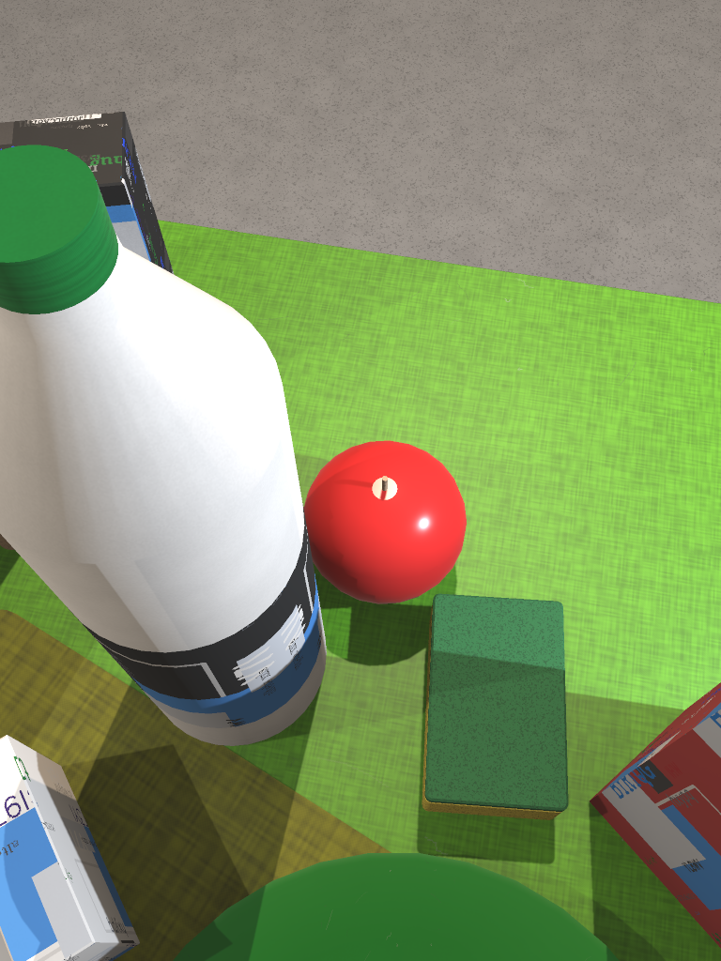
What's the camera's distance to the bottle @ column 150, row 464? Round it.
Roughly 22 centimeters.
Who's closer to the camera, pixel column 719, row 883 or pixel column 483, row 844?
Pixel column 719, row 883.
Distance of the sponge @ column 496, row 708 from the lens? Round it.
41 centimeters, roughly.
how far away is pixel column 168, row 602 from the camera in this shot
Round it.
It's about 26 centimeters away.
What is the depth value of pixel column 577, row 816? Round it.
About 42 centimeters from the camera.
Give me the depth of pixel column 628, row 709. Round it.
Somewhere near 44 centimeters.
